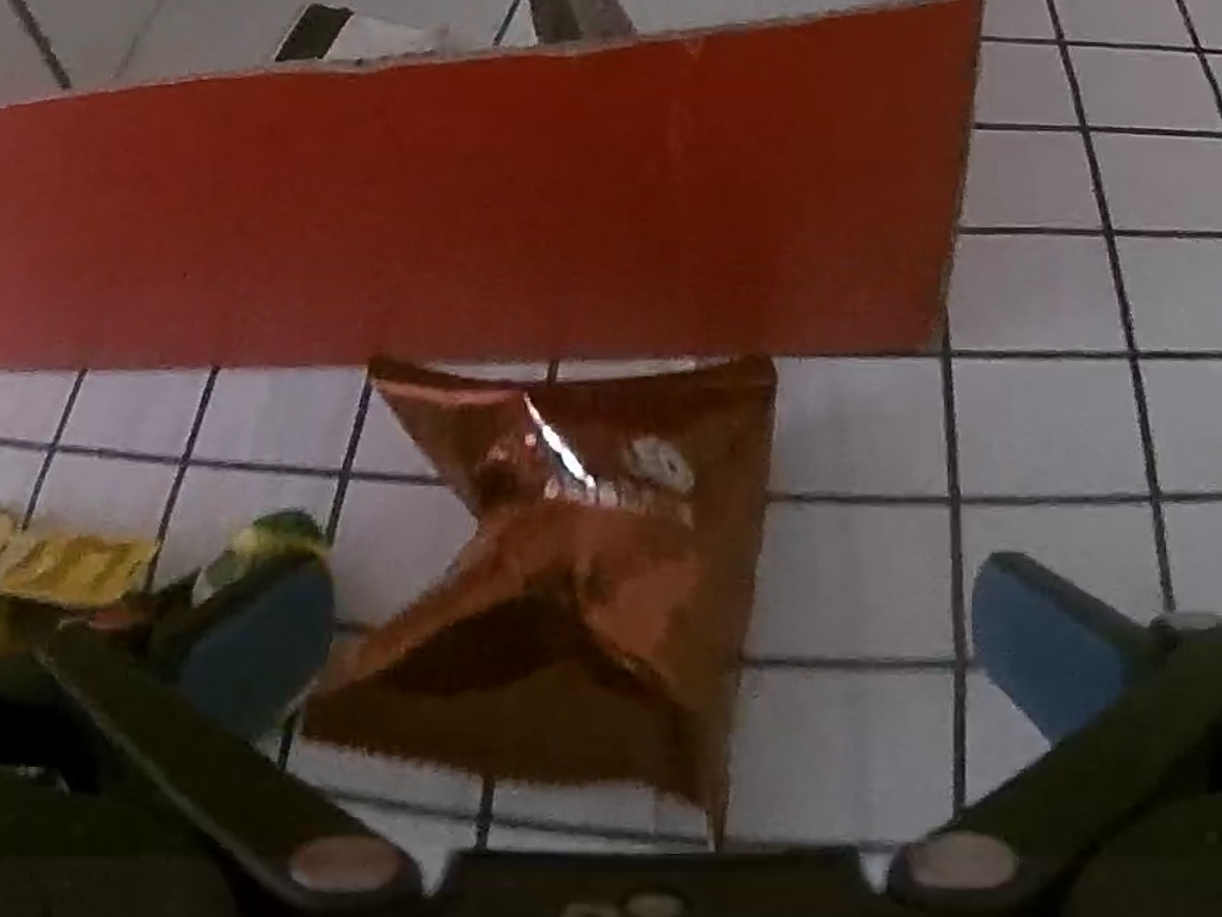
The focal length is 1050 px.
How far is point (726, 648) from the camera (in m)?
0.191
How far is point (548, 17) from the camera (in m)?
0.227
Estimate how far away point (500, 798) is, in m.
0.196
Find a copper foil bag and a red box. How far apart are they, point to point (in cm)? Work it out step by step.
Copper foil bag: pixel (575, 646), depth ≈ 17.1 cm
Red box: pixel (746, 177), depth ≈ 18.9 cm
Difference across the image ≈ 8.6 cm
Depth difference = 18.9 - 17.1 = 1.8 cm
Distance = √(difference across the image² + depth difference²) = √(8.6² + 1.8²) = 8.8 cm
